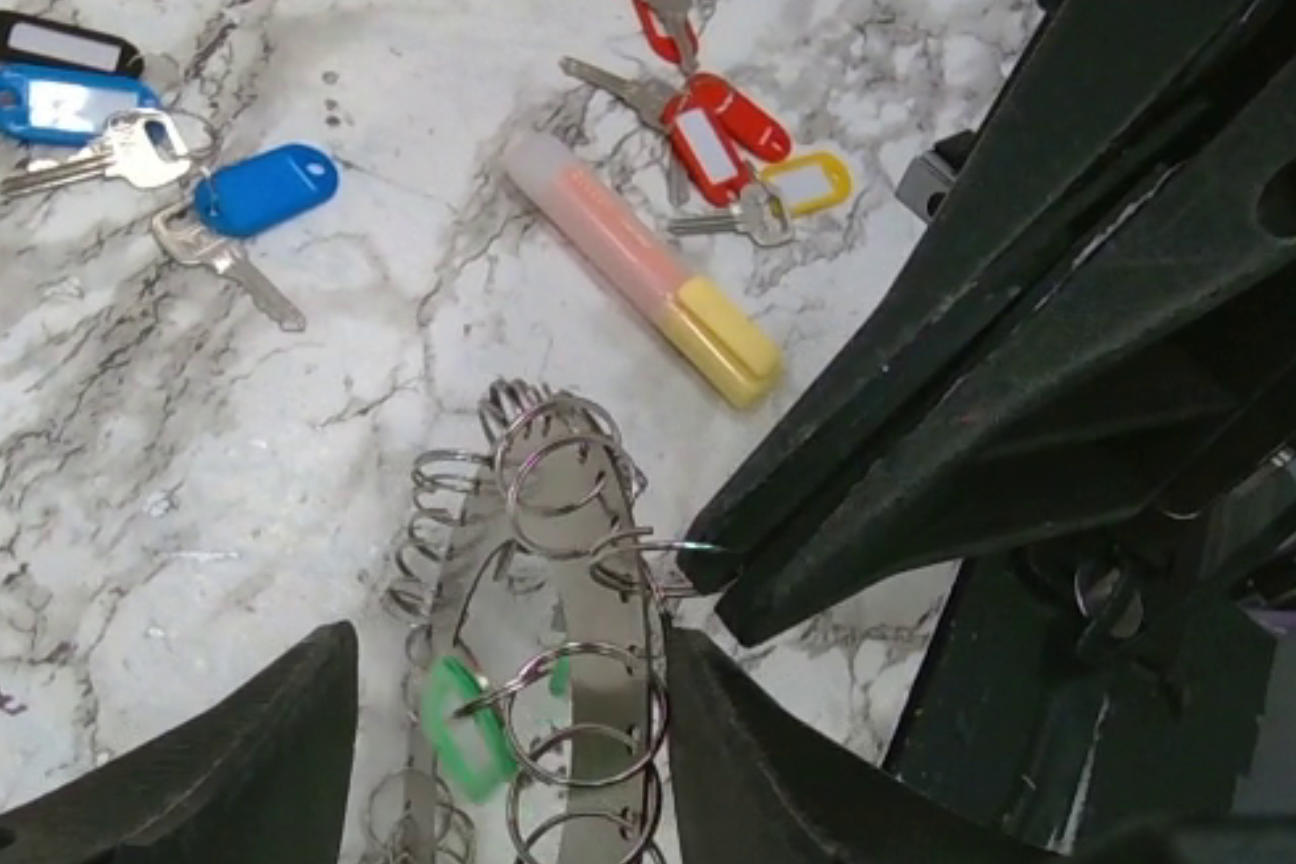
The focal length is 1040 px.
| gripper opening for the blue key located at (275, 185) | 2.1 cm |
| less depth (the blue key located at (275, 185) vs the yellow tag located at (815, 180)) | the blue key |
